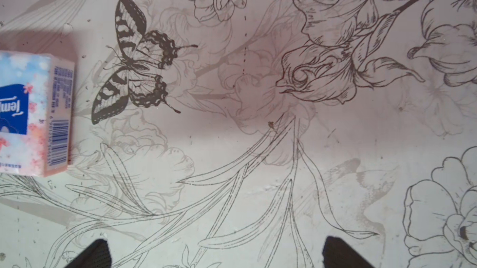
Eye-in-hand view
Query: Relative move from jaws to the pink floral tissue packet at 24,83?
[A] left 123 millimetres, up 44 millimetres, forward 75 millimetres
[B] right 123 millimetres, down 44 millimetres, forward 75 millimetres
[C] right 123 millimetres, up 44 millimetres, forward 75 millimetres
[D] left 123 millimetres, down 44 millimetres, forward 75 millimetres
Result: A
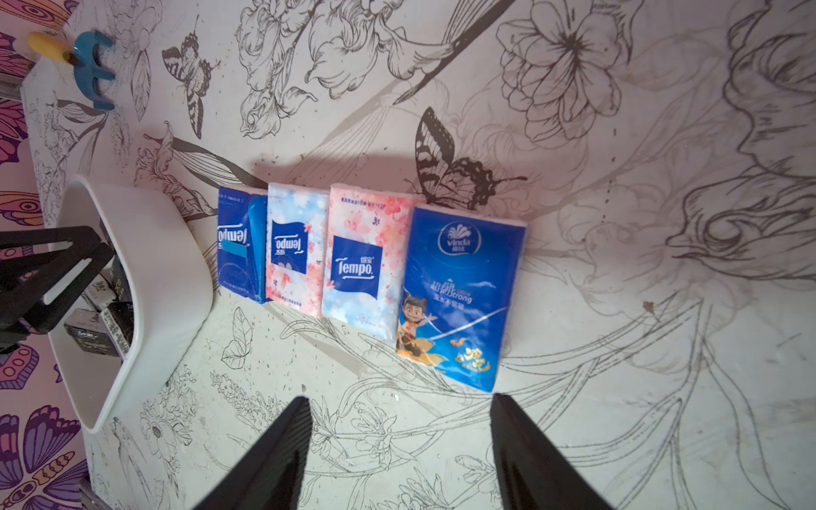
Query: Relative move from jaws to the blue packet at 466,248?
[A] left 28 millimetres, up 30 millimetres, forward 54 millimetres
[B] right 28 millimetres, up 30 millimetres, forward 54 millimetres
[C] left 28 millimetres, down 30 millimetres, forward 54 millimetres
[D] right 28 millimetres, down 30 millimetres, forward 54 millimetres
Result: B
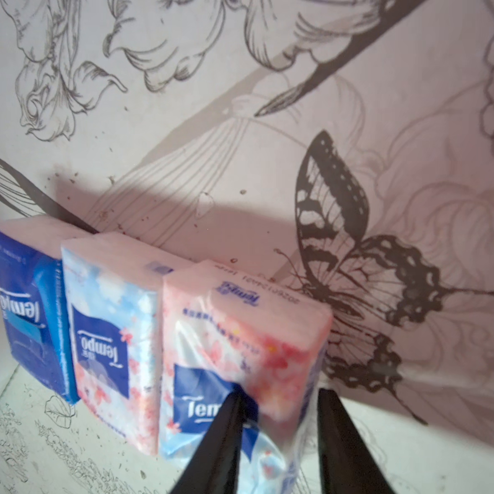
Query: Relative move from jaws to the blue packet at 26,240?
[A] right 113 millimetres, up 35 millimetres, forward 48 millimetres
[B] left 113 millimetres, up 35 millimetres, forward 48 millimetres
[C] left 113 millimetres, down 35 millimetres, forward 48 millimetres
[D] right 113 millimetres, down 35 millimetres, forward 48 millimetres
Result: B
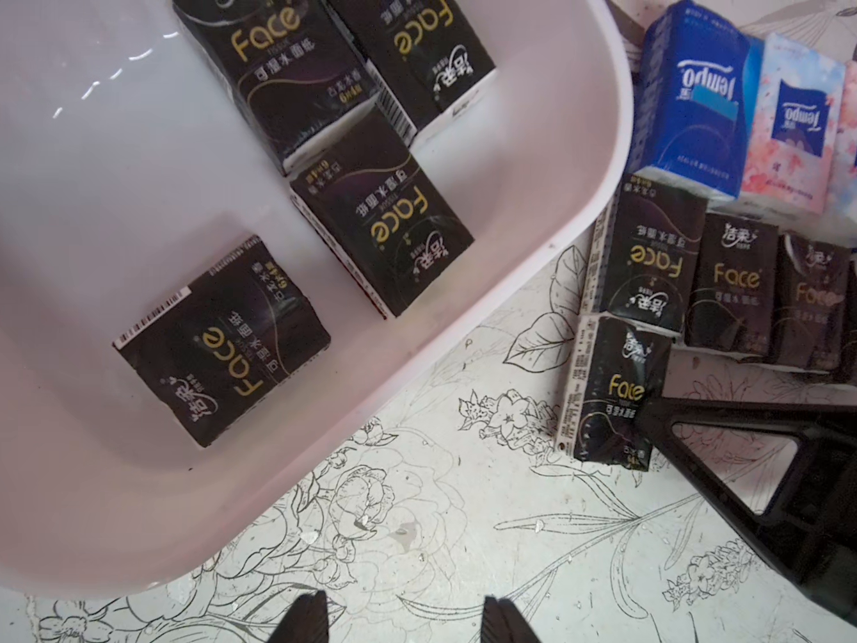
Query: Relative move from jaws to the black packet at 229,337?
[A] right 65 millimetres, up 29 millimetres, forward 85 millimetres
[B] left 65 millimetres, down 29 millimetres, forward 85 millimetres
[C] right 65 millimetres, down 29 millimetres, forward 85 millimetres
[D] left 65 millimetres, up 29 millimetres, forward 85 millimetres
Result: D
